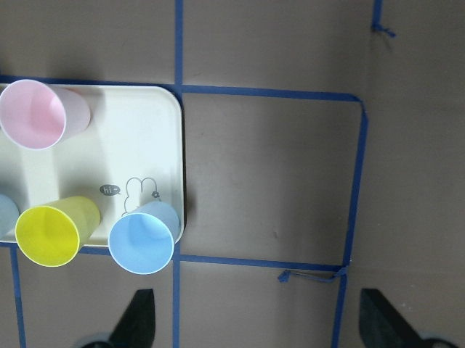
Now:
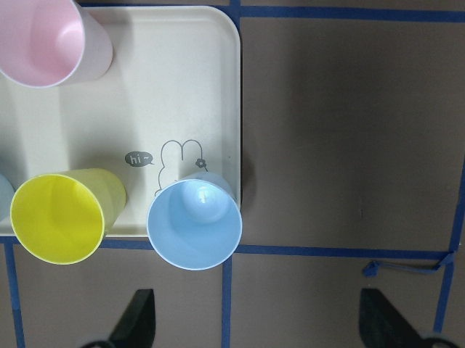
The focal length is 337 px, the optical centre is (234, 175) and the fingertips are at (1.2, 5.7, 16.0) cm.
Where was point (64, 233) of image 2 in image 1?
[53, 244]
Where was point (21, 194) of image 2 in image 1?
[22, 218]
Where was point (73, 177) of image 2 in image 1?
[58, 208]
